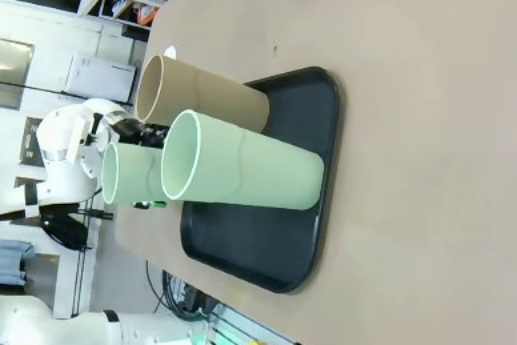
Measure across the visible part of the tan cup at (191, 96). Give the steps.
Real span ≈ 17.1 cm
Edge pixels: (138, 86), (268, 112)
Apparent span = √((268 − 138)² + (112 − 86)²) = 133 px
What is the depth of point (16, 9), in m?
3.495
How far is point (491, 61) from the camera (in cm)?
34.9
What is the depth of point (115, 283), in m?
3.918
